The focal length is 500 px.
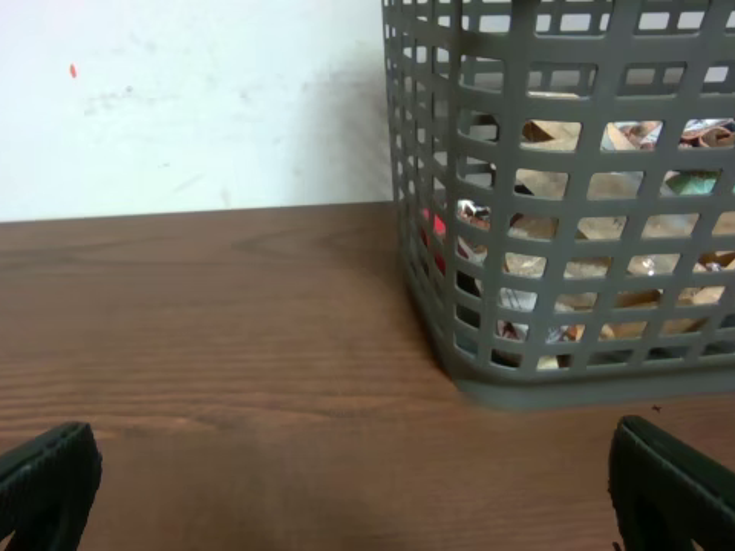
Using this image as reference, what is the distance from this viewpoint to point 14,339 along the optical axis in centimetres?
38.5

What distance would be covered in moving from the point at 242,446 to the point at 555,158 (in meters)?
0.238

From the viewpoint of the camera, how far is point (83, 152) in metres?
0.549

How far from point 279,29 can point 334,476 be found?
1.469 ft

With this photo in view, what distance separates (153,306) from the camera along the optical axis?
42.8cm

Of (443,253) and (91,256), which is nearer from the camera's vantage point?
(443,253)

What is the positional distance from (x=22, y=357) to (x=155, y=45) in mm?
340

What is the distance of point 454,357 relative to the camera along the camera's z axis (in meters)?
0.326

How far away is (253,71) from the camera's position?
0.534m

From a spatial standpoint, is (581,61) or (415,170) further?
(415,170)

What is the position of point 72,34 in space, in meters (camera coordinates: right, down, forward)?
(-0.304, -0.249, 0.489)

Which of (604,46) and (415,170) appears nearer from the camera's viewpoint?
(604,46)

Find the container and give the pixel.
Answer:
[409, 184]

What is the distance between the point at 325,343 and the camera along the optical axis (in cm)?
39.3

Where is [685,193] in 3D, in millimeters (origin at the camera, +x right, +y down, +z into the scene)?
(145, -38, 237)

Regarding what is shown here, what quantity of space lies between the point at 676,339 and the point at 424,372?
15.6cm

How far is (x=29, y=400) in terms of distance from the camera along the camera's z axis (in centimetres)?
32.8

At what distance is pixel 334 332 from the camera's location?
0.405 metres
